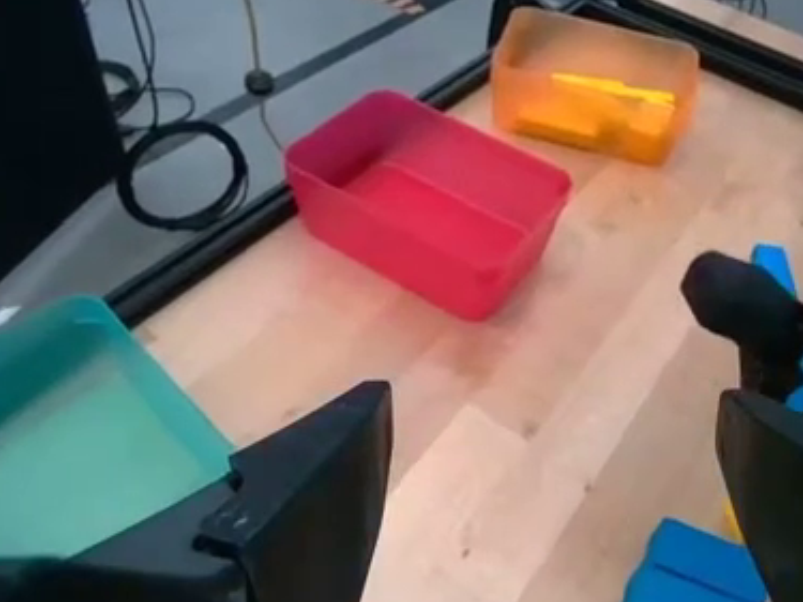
### How should I move — left/right, up/down — so the gripper aims at the teal bin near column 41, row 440? (Unit: inches) Just the number. Positive means right and down.
[-10.5, +5.9]

